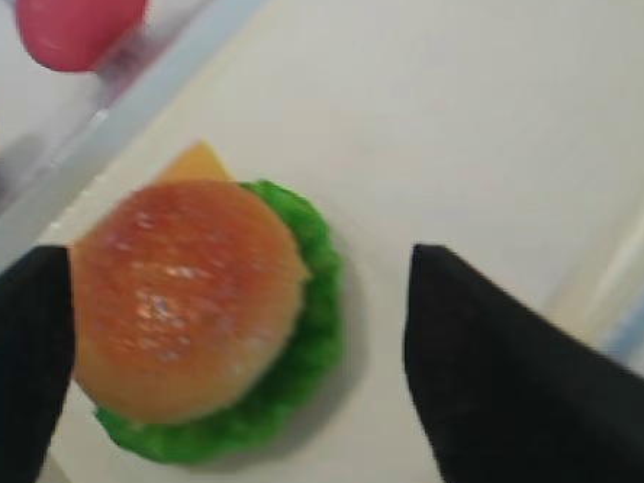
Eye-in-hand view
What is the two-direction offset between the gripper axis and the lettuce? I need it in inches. Move the gripper 0.1 inches to the right and 5.0 inches down.
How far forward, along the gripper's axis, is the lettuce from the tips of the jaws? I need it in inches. That'd be 4.1 inches.
